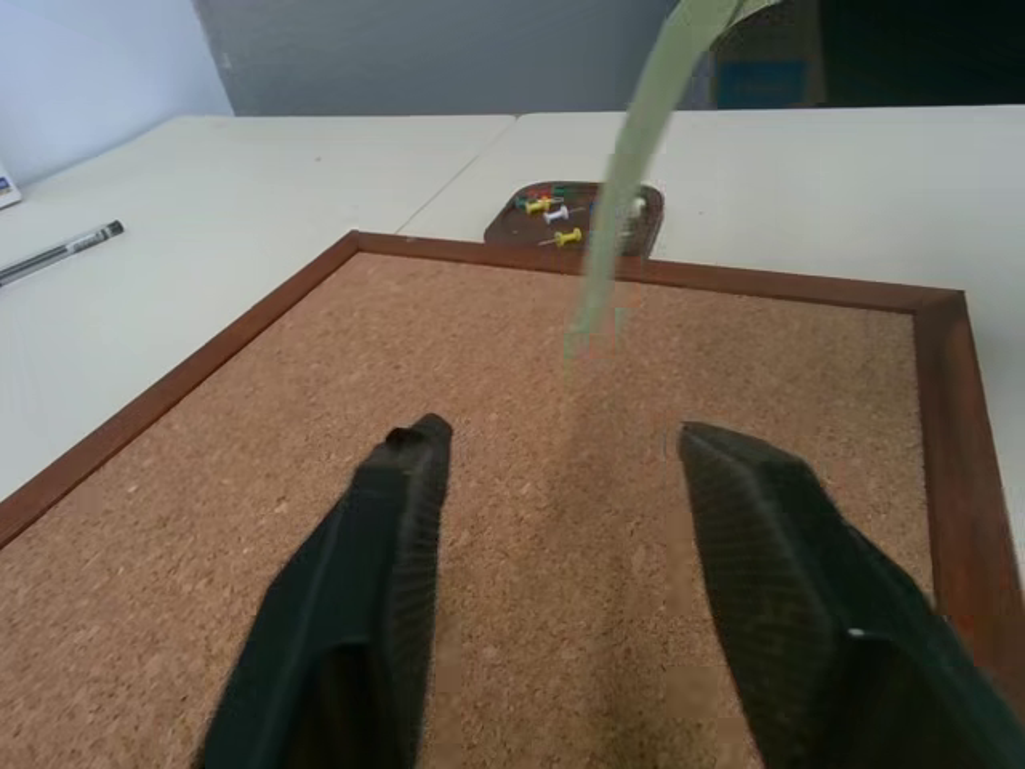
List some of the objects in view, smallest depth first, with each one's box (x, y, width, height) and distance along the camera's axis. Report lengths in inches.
1. cork board: [0, 237, 953, 530], 6.1 in
2. brown tray: [484, 181, 181, 77], 13.5 in
3. pen: [0, 221, 123, 66], 15.3 in

